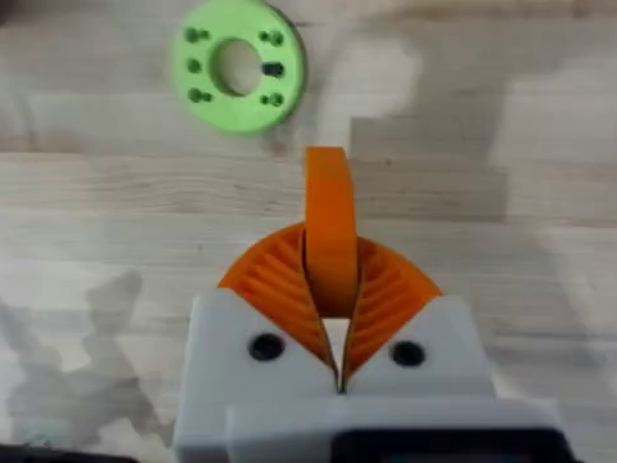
The camera is separated from the spot at (201, 178) by 0.366 m.
The spot at (568, 102) lies at roughly 0.308 m from the camera.
As far as I can tell, the spot at (175, 125) is 0.357 m from the camera.
As far as I can tell, the spot at (346, 145) is 0.341 m from the camera.
Looking at the spot at (593, 53) and the spot at (606, 425), what sits nearer the lens is the spot at (593, 53).
The spot at (346, 145) and the spot at (568, 102) sit about 0.154 m from each other.
The 3D distance between the spot at (593, 53) and the spot at (606, 425) comes to 0.287 m.
The distance from the camera to the spot at (194, 79) comes out to 0.324 m.
